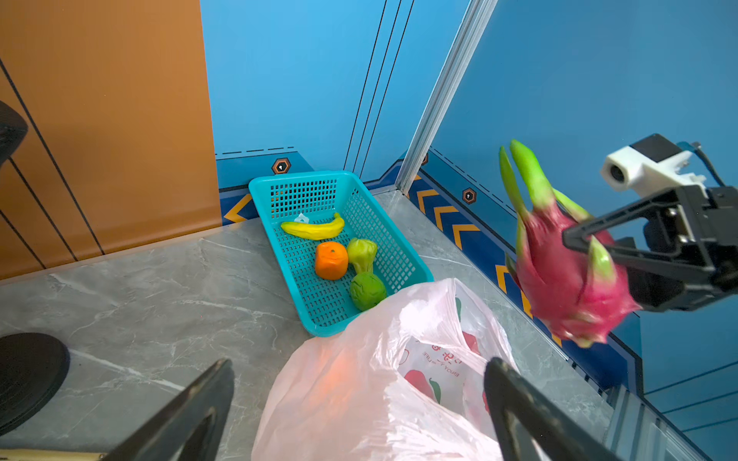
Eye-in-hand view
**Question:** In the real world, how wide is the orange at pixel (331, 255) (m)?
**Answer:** The orange at pixel (331, 255): about 0.066 metres.

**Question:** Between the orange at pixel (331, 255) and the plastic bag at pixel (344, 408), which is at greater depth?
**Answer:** The orange.

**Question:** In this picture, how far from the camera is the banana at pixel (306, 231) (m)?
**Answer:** Around 0.587 metres.

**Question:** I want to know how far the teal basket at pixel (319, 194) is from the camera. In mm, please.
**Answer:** Its depth is about 644 millimetres.

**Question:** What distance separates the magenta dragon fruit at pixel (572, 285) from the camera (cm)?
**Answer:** The camera is 22.6 centimetres from the magenta dragon fruit at pixel (572, 285).

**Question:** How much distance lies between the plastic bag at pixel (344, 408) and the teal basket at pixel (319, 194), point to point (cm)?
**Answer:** Straight line: 49.2 centimetres.

